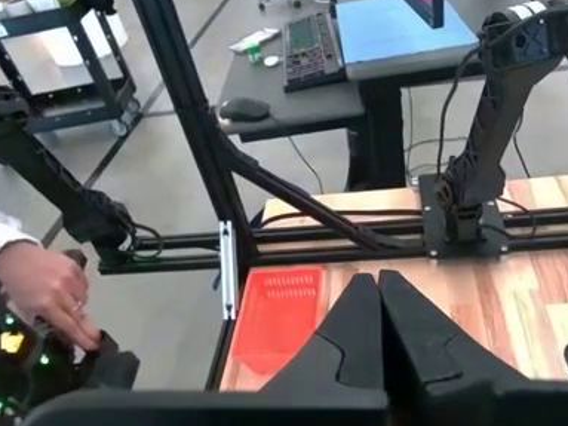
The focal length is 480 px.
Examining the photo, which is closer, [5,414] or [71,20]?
[5,414]

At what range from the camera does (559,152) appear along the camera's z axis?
2.173m

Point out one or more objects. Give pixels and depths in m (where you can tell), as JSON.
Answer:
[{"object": "cart", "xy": [36, 31]}, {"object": "keyboard", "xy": [313, 49], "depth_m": 1.306}]

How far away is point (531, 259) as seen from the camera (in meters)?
0.714

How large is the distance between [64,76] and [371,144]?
3.370 metres

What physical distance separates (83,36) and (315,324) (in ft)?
10.418

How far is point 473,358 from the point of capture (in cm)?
6.4

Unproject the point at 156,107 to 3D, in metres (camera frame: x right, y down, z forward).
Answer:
(-0.935, -0.780, 3.639)

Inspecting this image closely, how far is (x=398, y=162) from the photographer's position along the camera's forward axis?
1144mm

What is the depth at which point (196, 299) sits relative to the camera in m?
2.219

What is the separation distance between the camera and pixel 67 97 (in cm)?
364.6

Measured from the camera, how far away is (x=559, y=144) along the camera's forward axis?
2.211 m

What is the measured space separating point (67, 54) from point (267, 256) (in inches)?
140.82

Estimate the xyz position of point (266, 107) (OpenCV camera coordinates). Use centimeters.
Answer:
(-3.9, -24.9, 114.2)

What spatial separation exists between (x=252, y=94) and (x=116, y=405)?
48.90 inches

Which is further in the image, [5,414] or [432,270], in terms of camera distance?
[432,270]

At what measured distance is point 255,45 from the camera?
145.1cm

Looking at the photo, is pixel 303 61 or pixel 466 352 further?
pixel 303 61
